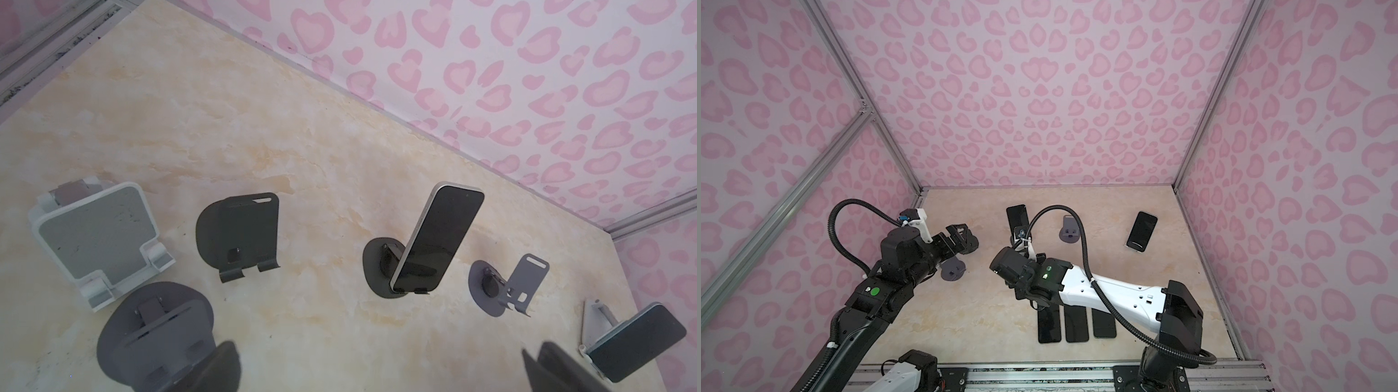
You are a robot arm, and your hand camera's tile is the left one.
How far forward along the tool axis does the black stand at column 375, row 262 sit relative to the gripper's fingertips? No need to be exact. 28 centimeters
